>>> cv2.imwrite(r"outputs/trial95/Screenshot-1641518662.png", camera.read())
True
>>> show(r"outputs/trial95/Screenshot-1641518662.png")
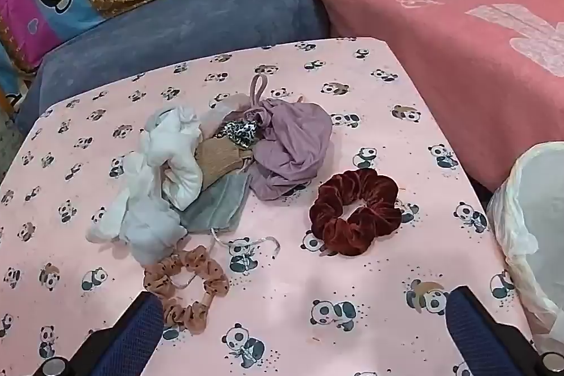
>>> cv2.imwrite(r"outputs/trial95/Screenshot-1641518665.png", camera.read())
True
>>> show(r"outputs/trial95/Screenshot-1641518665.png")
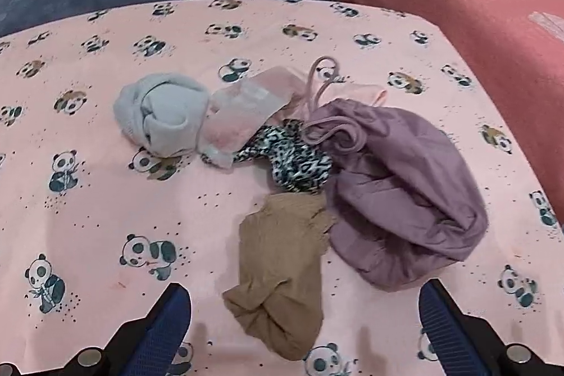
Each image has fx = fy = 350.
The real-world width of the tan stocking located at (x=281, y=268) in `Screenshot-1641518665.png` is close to 2 inches.
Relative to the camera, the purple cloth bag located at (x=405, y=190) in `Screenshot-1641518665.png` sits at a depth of 7 inches.
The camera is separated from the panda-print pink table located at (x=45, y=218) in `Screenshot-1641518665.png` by 7 inches.
